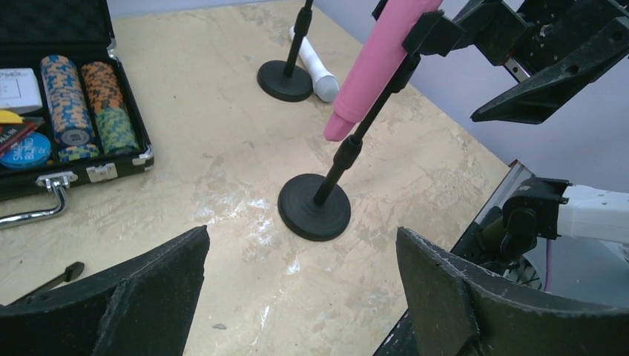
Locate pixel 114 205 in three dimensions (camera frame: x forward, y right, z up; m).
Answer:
(0.381, -0.247, -0.030)

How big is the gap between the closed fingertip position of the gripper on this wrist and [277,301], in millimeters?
262

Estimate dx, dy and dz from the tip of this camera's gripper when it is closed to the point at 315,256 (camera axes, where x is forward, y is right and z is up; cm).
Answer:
(28.1, 0.3, -7.7)

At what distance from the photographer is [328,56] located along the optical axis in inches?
29.16

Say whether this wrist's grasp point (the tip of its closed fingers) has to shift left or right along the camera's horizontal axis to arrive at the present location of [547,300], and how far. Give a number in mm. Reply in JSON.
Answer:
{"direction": "right", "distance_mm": 56}

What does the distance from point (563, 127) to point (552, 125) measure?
0.019m

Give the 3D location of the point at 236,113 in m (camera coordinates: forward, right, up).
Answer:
(0.538, -0.139, 0.114)

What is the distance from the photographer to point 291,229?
0.438 m

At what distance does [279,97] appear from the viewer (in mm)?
591

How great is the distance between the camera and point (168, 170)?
432mm

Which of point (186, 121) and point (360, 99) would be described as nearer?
point (360, 99)

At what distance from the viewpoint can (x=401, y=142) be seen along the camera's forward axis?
639 mm

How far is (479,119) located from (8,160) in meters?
0.503

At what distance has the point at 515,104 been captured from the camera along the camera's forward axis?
0.290 metres

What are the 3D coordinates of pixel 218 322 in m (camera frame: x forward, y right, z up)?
(0.343, -0.110, -0.154)

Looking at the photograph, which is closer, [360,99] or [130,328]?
[130,328]

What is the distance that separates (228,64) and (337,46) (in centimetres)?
30.2

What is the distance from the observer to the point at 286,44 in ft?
2.341

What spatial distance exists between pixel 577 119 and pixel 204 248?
749 mm

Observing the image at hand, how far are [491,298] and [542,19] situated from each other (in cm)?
34.1

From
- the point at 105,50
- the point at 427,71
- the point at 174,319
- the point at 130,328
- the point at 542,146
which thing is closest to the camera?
the point at 130,328

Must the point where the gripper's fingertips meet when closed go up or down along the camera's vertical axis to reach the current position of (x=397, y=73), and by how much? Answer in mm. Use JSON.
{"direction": "up", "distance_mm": 120}

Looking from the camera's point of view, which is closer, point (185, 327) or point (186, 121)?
point (185, 327)

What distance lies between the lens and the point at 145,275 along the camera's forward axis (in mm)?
91

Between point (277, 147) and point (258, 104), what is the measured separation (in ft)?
0.339

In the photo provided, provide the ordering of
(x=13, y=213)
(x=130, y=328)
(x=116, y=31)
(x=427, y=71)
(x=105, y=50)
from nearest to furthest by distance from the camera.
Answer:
(x=130, y=328), (x=13, y=213), (x=105, y=50), (x=116, y=31), (x=427, y=71)

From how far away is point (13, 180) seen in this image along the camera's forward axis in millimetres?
327
